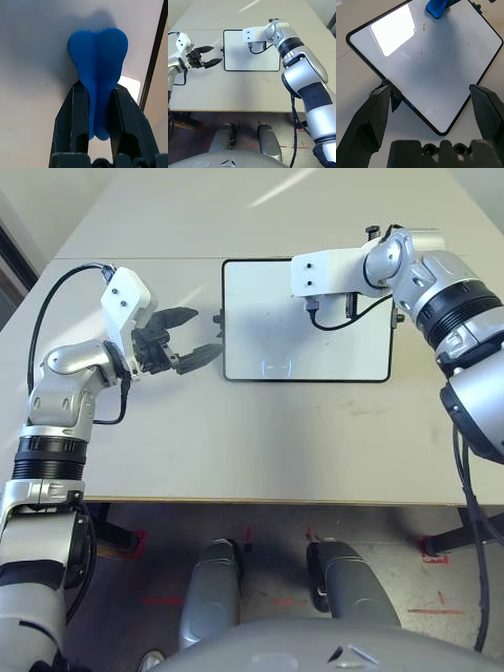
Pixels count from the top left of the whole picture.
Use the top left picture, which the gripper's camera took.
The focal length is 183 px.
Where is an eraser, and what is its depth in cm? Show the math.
Location: (97, 62)
Edges: (96, 31), (106, 140)
Apparent span = sqrt((106 - 96)^2 + (140 - 31)^2) = 109 px
Physical span ≈ 6.7 cm
Depth = focal length * physical span / apparent span = 183 * 6.7 / 109 = 11.2 cm
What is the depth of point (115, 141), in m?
0.091
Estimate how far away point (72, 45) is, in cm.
10.3
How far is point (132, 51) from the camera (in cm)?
13.9
